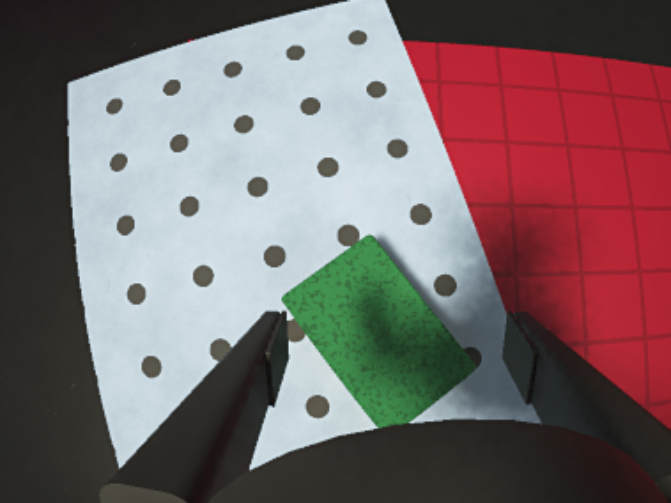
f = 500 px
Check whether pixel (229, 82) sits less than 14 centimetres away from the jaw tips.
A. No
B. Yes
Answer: A
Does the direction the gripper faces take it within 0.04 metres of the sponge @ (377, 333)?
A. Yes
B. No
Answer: B
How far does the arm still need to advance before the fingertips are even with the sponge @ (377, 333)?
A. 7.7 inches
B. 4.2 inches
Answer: B
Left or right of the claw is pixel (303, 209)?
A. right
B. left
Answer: B
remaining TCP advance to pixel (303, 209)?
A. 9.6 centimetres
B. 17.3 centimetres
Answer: B
